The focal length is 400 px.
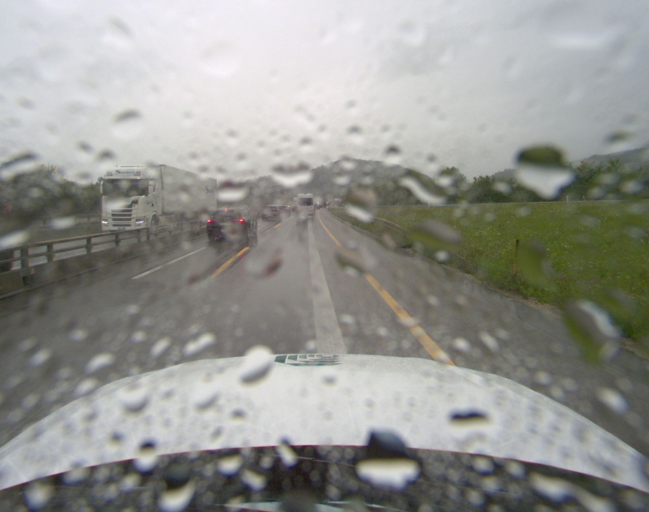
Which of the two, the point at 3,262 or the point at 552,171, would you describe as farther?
the point at 552,171

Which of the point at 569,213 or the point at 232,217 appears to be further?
the point at 569,213

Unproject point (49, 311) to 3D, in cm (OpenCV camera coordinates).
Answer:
(-559, 108, 800)

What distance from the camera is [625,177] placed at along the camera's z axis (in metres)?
49.0

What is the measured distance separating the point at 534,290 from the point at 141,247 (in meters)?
10.8

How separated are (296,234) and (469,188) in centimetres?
3790

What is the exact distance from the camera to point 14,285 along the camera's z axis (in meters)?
7.03

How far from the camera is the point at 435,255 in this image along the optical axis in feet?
37.7

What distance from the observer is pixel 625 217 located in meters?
21.4

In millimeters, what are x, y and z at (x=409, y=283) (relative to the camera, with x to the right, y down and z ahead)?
(1563, 463, 7603)

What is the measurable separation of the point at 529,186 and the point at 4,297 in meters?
61.4

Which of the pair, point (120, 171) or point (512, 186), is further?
point (512, 186)

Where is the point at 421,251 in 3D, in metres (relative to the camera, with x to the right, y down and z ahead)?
(2.95, -0.19, 12.53)

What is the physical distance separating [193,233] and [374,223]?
1068 cm

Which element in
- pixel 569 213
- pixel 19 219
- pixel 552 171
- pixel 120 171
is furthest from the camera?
pixel 552 171

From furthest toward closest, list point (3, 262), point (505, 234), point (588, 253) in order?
point (505, 234) > point (588, 253) > point (3, 262)

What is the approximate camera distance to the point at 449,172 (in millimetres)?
72809

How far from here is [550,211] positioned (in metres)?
25.6

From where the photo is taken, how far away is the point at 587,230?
16.4m

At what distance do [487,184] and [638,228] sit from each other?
4897 cm

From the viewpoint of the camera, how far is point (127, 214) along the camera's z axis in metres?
21.8

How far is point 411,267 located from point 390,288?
2294 millimetres

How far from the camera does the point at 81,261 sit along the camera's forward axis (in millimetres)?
9155
